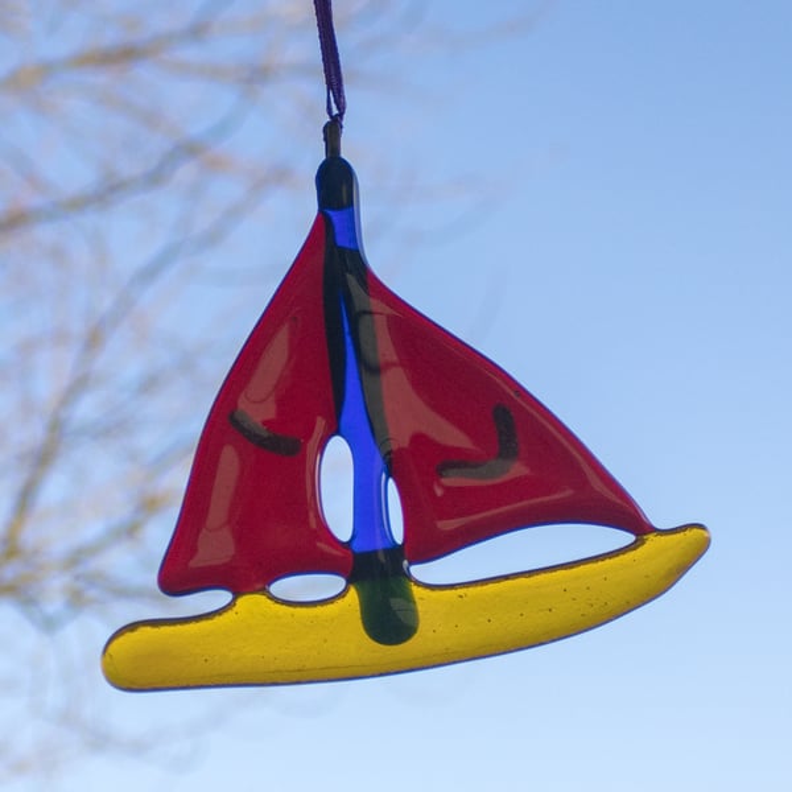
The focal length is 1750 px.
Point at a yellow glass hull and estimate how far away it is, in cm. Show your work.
Position in the image: (436, 636)
Edges: (103, 668), (705, 547)
Size in pixels = sqrt((705 - 103)**2 + (668 - 547)**2) = 614 px
Physical size ~ 10.9 cm
Distance from the camera = focal length * physical size / size in pixels = 1750 * 10.9 / 614 = 31.1 cm
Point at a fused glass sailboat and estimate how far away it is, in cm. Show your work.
Position in the image: (404, 441)
Edges: (182, 504), (700, 526)
Size in pixels = sqrt((700 - 182)**2 + (526 - 504)**2) = 518 px
Physical size ~ 9.4 cm
Distance from the camera = focal length * physical size / size in pixels = 1750 * 9.4 / 518 = 31.8 cm
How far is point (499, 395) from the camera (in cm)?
31.3
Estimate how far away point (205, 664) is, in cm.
31.2
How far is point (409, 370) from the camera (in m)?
0.319
